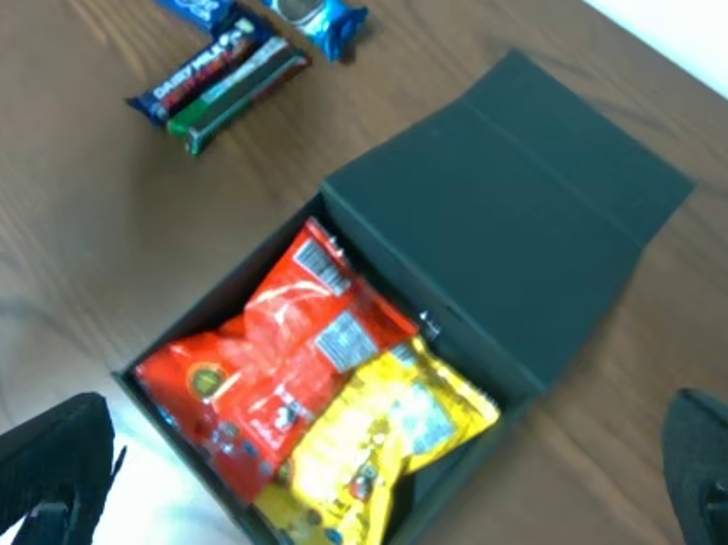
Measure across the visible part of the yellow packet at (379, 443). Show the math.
Actual span ≈ 12.9 cm
Endpoints: (316, 510), (452, 369)
Span in the image = √((452 − 316)² + (510 − 369)²) = 196 px
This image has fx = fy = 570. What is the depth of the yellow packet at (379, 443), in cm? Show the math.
Depth = focal length × actual span / span in the image = 570 × 12.9 / 196 = 37.5 cm
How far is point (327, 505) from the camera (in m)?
0.364
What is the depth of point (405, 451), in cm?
37.4
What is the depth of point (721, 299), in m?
0.447
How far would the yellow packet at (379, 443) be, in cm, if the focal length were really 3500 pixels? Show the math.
Depth = focal length × actual span / span in the image = 3500 × 12.9 / 196 = 230.4 cm
